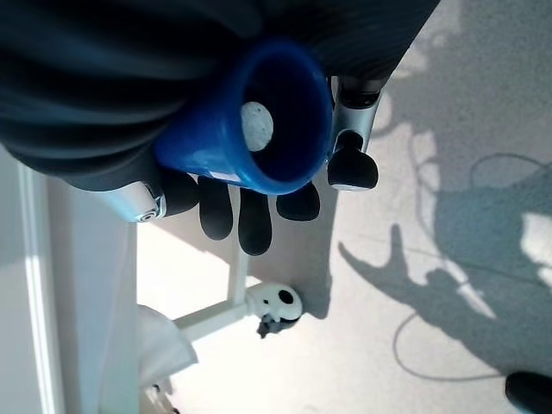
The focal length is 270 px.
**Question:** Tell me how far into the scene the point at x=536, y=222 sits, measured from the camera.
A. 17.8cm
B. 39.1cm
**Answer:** B

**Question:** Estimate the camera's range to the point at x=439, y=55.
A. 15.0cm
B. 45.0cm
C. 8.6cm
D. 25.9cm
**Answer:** B

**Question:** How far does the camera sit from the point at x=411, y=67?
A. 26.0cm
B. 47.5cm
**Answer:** B

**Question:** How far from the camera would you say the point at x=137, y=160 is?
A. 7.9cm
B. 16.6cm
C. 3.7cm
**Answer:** A

